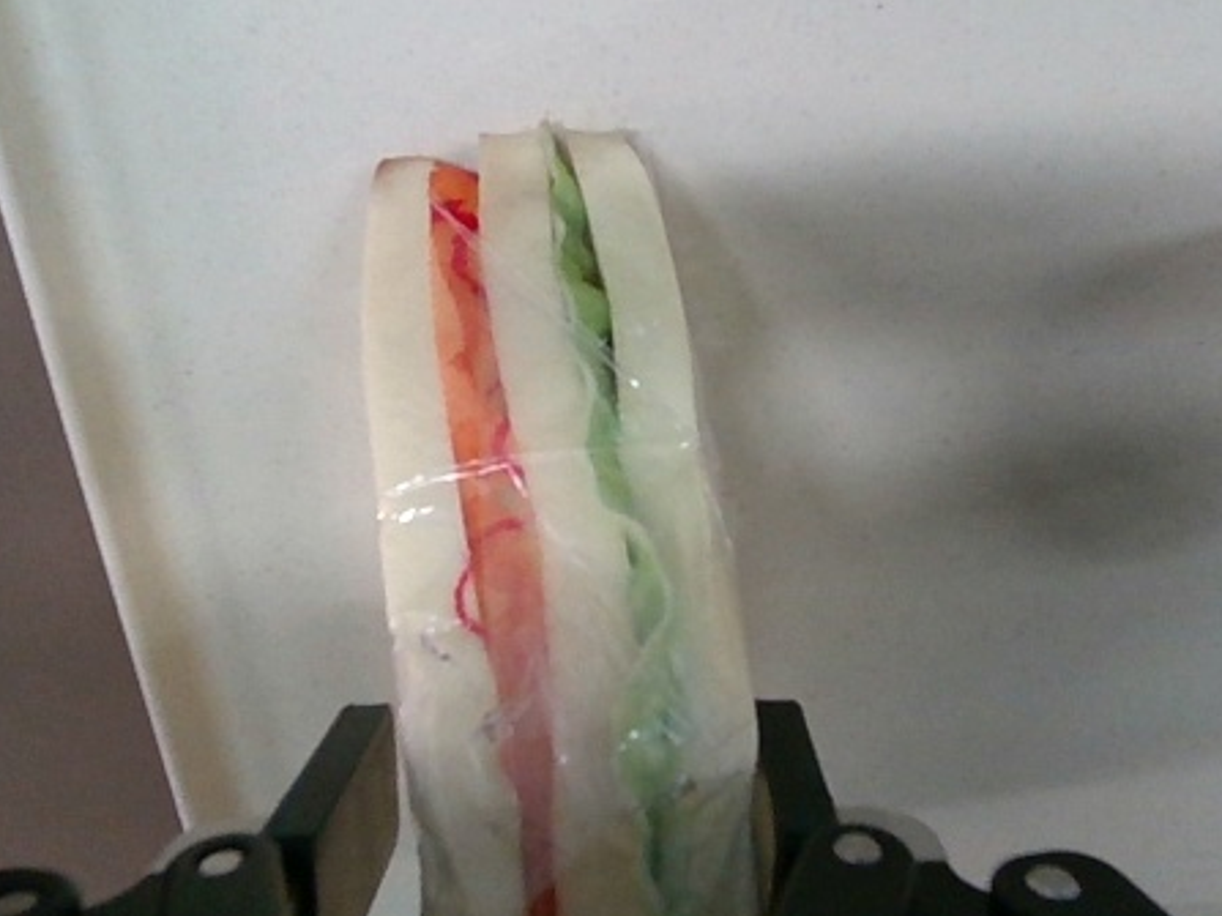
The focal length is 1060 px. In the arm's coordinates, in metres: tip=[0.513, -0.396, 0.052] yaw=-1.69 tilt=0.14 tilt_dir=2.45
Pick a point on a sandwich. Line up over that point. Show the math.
Sandwich: pixel (553, 594)
Spot straight below the gripper: (561, 700)
Error right in the picture ≈ 0.004 m
Error up in the picture ≈ 0.033 m
Picture right, in the arm's axes = (cos(yaw), sin(yaw)) = (cos(-1.69), sin(-1.69)) = (-0.119, -0.993)
Picture up, in the arm's axes = (-sin(yaw), cos(yaw)) = (0.993, -0.119)
Move = error right × picture right + error up × picture up = 0.004 × (-0.119, -0.993) + 0.033 × (0.993, -0.119) = (0.032, -0.008) m
New position = tip + move = (0.513, -0.396) + (0.032, -0.008) = (0.545, -0.404) m
Distance to move = √(0.032² + (-0.008)²) = 0.033 m
Lined up before moving (within 0.02 m)? 0.033 ≥ 0.02, so no
